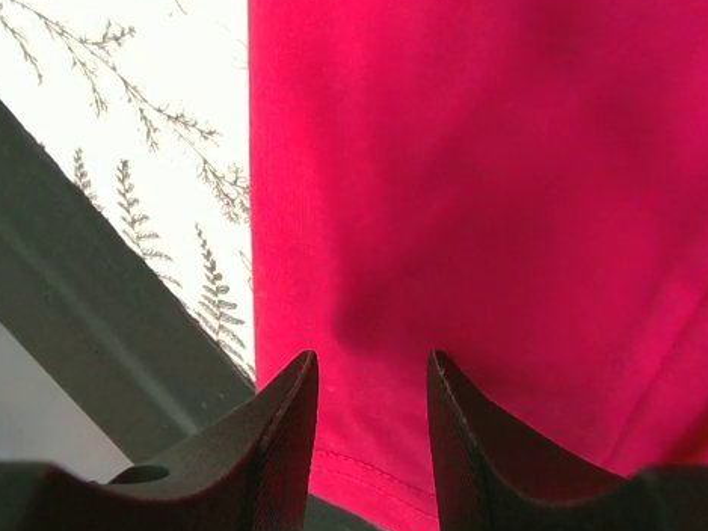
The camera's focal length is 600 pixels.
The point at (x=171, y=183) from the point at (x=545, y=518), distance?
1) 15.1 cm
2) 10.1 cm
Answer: 1
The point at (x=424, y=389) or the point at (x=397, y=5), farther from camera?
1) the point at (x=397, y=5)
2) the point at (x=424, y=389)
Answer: 2
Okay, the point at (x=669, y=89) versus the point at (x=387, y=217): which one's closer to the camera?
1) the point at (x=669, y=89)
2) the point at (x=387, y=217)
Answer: 1
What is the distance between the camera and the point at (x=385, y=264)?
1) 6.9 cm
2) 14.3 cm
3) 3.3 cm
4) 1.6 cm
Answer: 2
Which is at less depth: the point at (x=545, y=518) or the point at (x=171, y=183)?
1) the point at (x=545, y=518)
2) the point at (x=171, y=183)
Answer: 1
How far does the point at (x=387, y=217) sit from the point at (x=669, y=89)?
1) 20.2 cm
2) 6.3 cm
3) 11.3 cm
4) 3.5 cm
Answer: 2
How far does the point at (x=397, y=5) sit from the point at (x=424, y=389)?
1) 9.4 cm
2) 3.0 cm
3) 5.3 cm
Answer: 1
